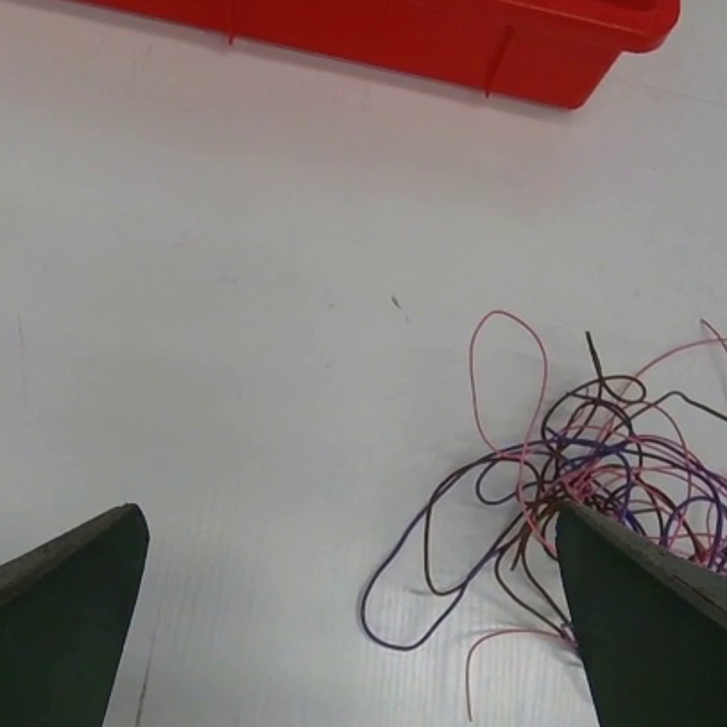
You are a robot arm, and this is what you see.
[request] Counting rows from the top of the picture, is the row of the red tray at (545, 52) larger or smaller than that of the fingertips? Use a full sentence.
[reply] The row number is smaller for the red tray at (545, 52).
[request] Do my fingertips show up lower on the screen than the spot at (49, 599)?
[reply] No.
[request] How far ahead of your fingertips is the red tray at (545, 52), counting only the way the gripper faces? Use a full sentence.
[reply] In the pointing direction, the distance still to close between the jaws and the red tray at (545, 52) is 30.5 cm.
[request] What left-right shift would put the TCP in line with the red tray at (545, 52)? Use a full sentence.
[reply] Measured sideways from the fingers, the position of the red tray at (545, 52) is 11.5 cm to the right.
